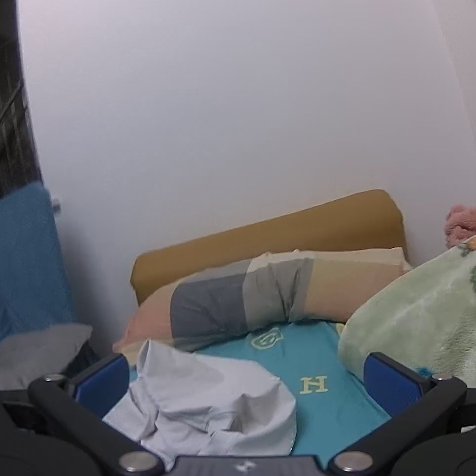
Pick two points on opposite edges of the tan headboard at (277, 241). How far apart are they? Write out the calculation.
Actual size ≈ 83.1 cm
Endpoints: (131, 272), (401, 216)
Apparent size = √((401 − 131)² + (272 − 216)²) = 276 px
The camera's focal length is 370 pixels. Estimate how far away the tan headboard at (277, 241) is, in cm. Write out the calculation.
Depth = focal length × actual size ÷ apparent size = 370 × 83.1 ÷ 276 = 111.4 cm
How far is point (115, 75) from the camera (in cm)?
109.3
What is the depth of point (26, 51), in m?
1.09
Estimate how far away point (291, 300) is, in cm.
74.9
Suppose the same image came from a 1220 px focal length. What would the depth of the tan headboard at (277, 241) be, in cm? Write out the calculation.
Depth = focal length × actual size ÷ apparent size = 1220 × 83.1 ÷ 276 = 367.3 cm
